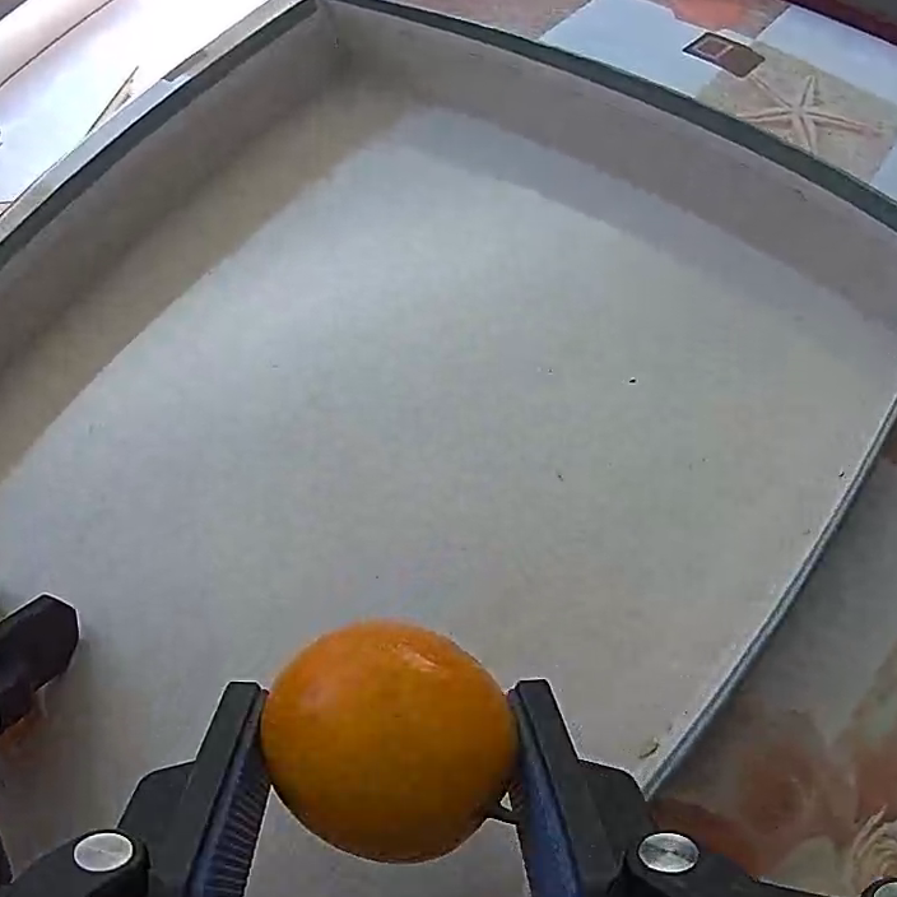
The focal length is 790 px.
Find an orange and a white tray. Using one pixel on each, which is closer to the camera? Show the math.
Orange: pixel (382, 725), depth ≈ 10.0 cm
White tray: pixel (460, 329), depth ≈ 18.6 cm
Depths: 10.0 < 18.6
Closer to the camera: orange
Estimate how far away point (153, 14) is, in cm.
136.2
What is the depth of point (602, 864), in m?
0.076
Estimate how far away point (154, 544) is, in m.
0.178
